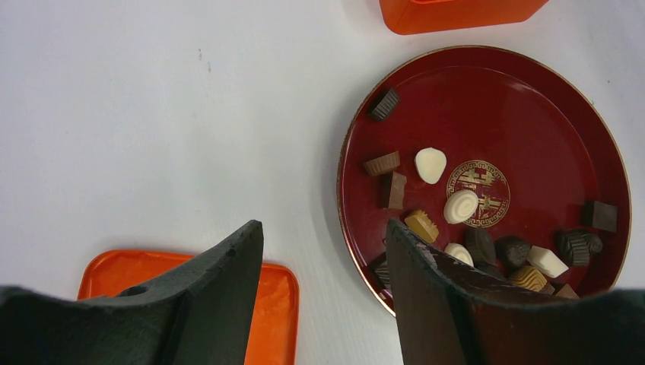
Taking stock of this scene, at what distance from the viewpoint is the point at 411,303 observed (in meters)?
0.103

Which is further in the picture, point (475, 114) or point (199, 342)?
point (475, 114)

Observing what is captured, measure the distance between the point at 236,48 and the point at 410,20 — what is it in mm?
180

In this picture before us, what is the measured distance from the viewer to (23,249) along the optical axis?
0.930ft

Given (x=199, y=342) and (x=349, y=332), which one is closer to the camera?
(x=199, y=342)

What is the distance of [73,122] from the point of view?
0.303 meters

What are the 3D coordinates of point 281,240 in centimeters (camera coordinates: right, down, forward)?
(-4.3, 5.4, 31.1)

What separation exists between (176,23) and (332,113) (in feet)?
0.594

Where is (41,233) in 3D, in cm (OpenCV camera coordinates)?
(-25.2, 4.4, 28.7)

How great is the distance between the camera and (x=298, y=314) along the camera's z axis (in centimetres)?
30.2

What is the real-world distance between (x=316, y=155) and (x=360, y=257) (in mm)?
107

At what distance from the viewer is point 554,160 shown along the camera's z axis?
35.3 cm

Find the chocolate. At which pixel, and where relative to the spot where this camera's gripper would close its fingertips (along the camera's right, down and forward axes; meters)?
(430, 165), offset (0.101, -0.036, 0.167)

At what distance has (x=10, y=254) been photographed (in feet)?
0.924

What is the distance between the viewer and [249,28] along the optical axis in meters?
0.337

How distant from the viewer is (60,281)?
0.929ft

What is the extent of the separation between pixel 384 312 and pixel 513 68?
11.43 inches

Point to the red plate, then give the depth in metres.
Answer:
(532, 99), 0.362 metres

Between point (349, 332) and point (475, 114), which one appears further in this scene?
point (475, 114)
